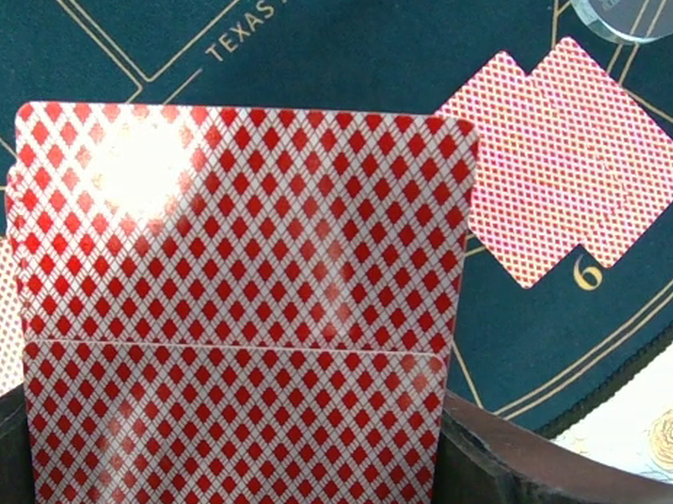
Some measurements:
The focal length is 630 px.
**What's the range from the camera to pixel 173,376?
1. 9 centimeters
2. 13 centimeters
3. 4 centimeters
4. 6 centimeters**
1.

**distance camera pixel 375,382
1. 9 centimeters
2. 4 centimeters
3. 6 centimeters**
1.

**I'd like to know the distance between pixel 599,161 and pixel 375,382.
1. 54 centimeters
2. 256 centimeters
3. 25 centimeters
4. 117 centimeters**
3.

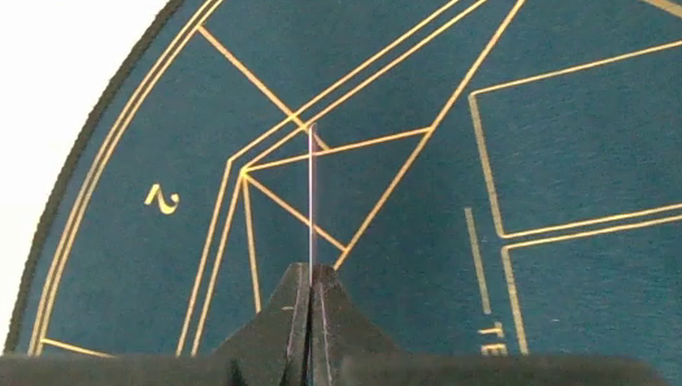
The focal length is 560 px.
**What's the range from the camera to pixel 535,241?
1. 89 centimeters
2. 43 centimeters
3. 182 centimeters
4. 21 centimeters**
4.

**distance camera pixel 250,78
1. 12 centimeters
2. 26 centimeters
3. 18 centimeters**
2.

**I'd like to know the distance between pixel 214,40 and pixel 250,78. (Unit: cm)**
3 centimeters

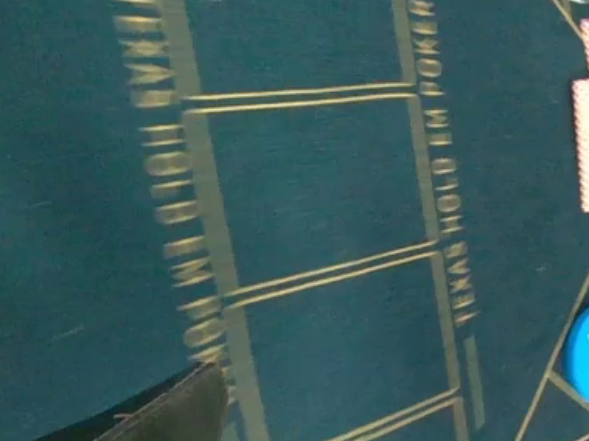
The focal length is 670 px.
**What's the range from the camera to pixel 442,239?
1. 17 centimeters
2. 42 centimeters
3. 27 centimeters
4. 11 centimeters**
3.

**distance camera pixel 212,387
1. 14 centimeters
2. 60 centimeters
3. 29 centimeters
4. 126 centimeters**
1.

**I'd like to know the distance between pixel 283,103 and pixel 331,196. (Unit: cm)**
4 centimeters

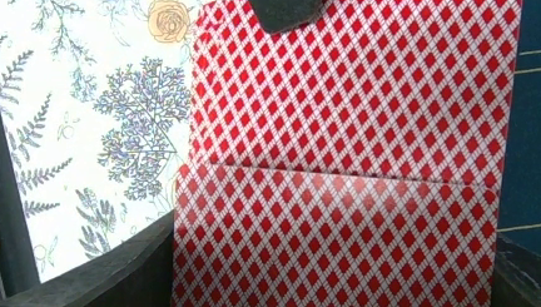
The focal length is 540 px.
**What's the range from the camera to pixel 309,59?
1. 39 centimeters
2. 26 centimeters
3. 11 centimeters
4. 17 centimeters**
3.

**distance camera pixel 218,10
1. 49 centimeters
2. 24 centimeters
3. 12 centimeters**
3.

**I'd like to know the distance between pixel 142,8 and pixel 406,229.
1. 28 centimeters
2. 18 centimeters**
1.

